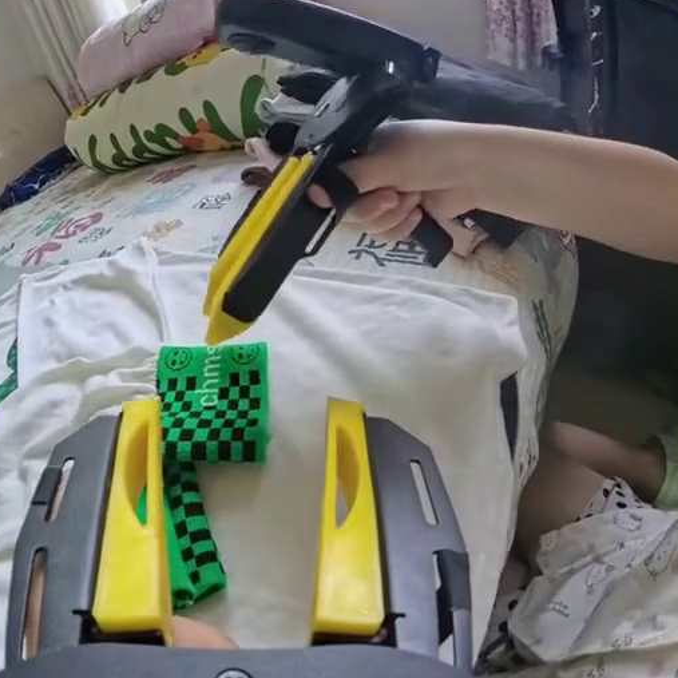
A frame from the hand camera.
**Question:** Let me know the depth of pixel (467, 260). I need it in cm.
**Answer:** 53.2 centimeters

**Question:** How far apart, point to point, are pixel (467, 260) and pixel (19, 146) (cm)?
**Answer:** 321.0 centimeters

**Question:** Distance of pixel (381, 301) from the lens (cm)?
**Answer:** 44.2 centimeters

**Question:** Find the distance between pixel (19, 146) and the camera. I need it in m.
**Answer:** 1.950 meters

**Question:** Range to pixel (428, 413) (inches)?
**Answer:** 12.7 inches

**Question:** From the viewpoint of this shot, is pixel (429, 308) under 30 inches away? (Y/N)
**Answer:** Y

